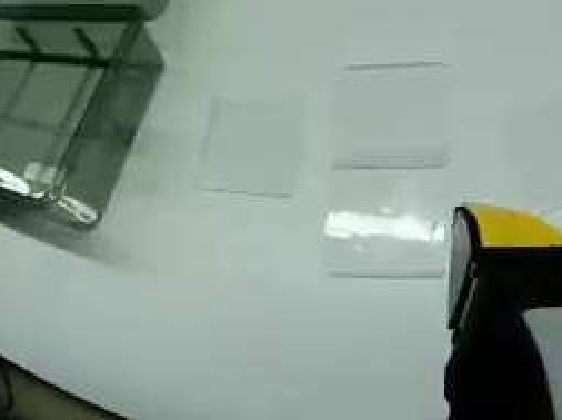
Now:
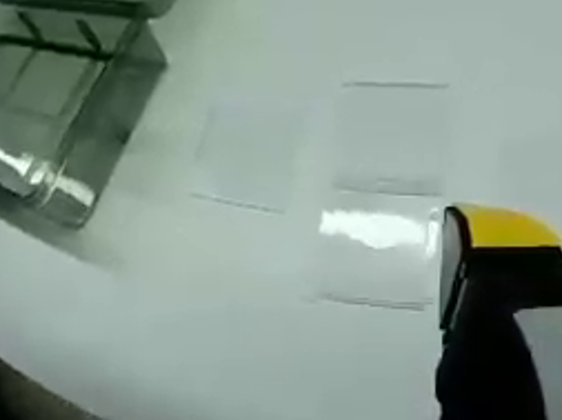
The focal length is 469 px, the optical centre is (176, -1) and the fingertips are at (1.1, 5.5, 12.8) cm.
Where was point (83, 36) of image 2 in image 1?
[81, 45]
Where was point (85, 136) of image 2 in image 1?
[90, 140]
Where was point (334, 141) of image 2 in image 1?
[337, 125]
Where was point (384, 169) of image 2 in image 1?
[388, 146]
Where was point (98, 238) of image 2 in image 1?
[110, 239]
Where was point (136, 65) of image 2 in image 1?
[136, 67]
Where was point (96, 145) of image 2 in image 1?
[102, 148]
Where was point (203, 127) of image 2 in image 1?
[206, 123]
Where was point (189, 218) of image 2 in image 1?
[199, 212]
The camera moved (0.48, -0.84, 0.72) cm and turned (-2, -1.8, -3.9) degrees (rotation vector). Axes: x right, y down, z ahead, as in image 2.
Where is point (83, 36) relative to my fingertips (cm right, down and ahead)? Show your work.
Match in image 1: (81, 45)
Lens distortion: small
Without the rotation = (81, 45) rotated by (2, 1.8, 3.9) degrees = (94, 22)
Parallax in y = 22 - 36 = -14 px
Pixels from centre = 22 - (-1) = 23 px
Depth = (focal length × move down - pixels from centre × move ahead) / parallax = (469 × (-0.84) - 23 × 0.72) / (-14) = (-393.96 - 16.56) / (-14) = -410.52 / (-14) = 29.3 cm
Right of the camera ≈ -6.0 cm
Down from the camera ≈ 2.4 cm
Offset = (right, down, depth) - fingertips = (-6.0, 2.4, 29.3) - (1.1, 5.5, 12.8) = (-7.1, -3.1, 16.5) cm
Between the fingers? no
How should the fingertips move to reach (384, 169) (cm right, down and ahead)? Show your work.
Match in image 1: (388, 146)
Lens distortion: too large to triangulate
Depth ≈ 18.4 cm
Right of the camera ≈ 9.2 cm
Down from the camera ≈ 7.5 cm
Offset = (right, down, depth) - fingertips = (9.2, 7.5, 18.4) - (1.1, 5.5, 12.8) = (8.1, 2.0, 5.6) cm
Between the fingers? no
